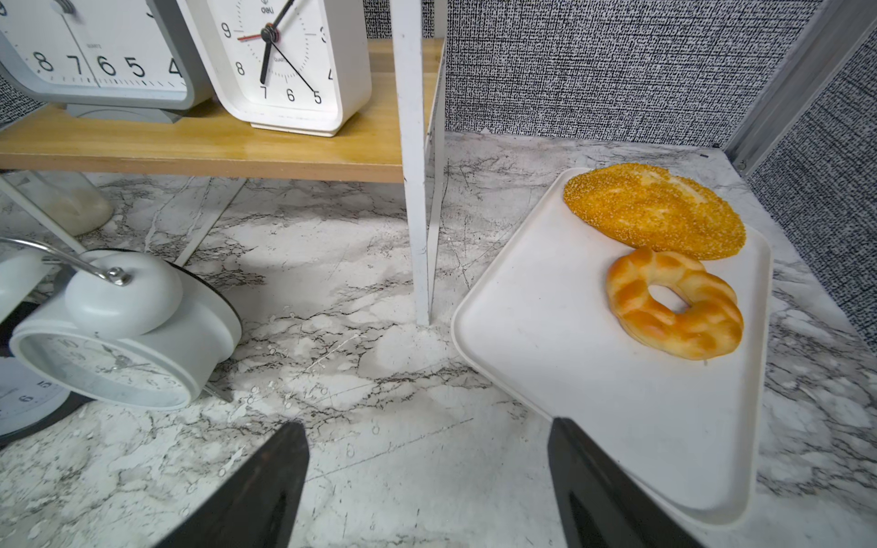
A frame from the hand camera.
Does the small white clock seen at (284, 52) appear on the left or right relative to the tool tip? left
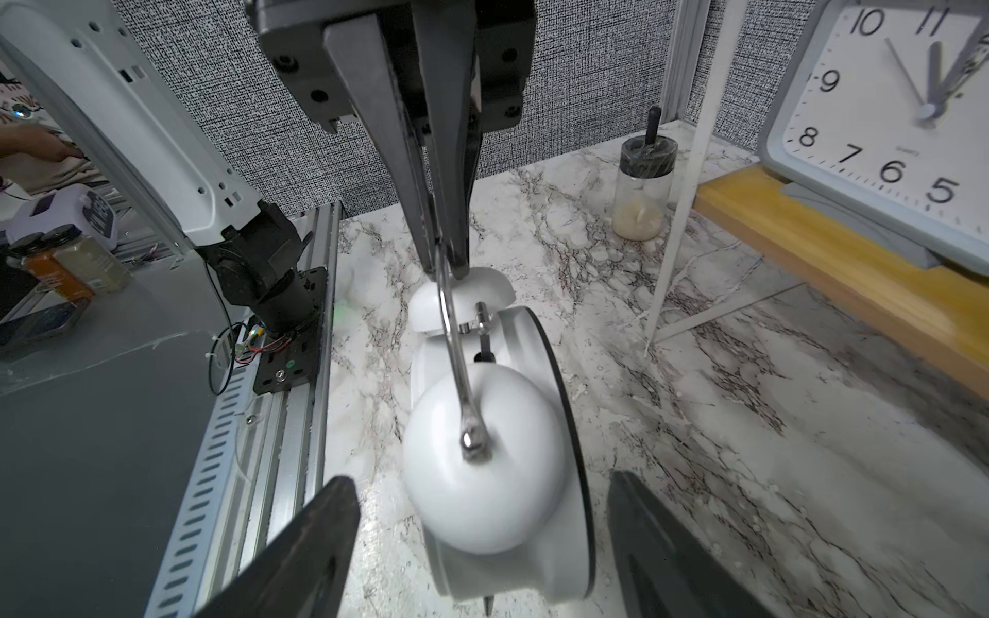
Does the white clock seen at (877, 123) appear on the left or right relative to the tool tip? right
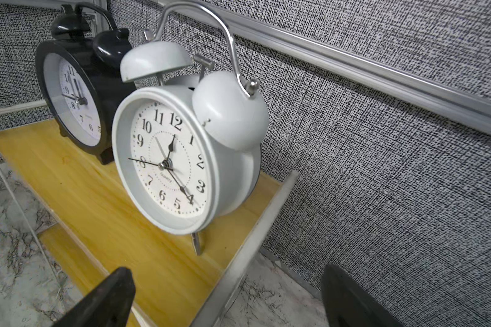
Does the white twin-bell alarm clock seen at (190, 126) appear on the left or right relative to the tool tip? left
